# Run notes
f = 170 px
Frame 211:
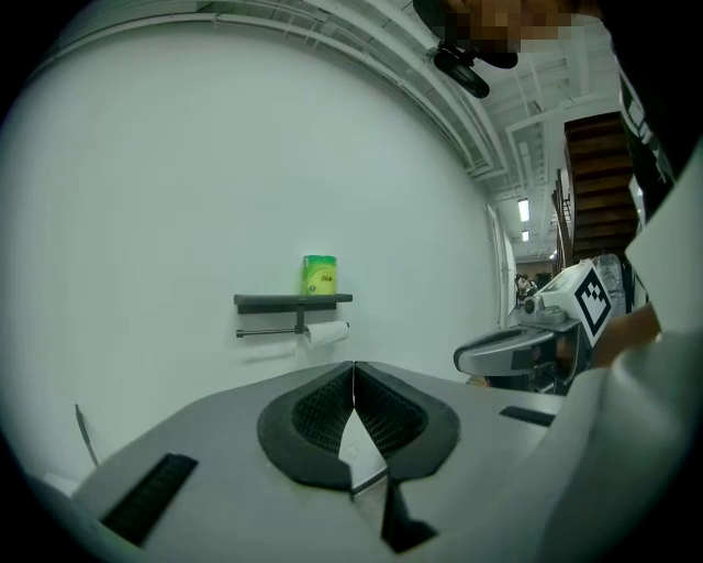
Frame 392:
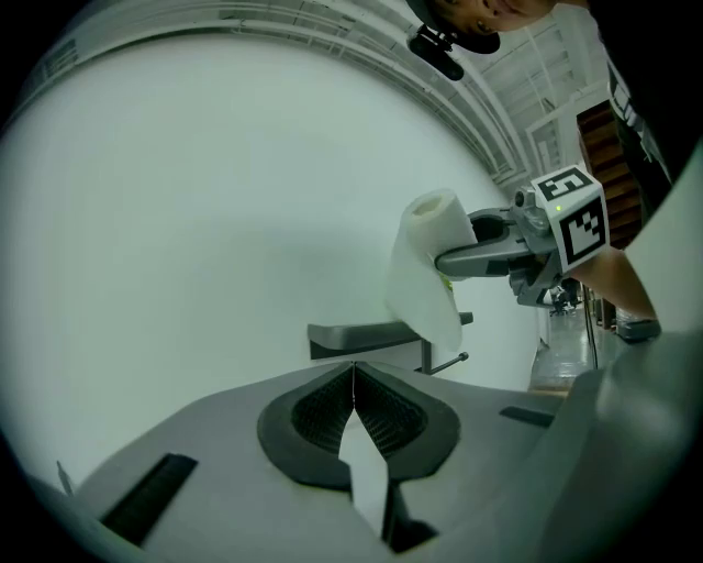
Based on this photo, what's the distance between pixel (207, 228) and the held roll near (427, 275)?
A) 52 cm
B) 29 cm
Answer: B
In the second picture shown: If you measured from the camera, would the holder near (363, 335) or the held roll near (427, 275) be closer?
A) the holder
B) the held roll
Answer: A
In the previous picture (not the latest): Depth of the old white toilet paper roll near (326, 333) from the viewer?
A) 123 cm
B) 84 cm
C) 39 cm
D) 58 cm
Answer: C
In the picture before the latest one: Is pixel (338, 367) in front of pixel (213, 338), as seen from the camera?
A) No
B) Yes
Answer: B
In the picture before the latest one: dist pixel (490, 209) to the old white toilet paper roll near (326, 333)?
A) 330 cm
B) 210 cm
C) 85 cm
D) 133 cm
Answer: A
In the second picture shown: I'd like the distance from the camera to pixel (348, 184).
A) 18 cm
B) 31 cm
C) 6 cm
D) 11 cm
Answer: B
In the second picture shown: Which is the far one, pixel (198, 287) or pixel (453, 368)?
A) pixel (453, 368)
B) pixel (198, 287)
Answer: A
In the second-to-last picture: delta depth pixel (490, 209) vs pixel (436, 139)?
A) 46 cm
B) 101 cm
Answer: B
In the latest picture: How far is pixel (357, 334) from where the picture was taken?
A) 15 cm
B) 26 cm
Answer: A
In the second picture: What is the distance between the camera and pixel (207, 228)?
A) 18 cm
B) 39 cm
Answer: A
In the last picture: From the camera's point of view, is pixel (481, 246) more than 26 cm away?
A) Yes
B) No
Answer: B
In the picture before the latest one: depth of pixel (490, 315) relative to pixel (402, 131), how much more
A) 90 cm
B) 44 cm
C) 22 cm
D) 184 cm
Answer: A
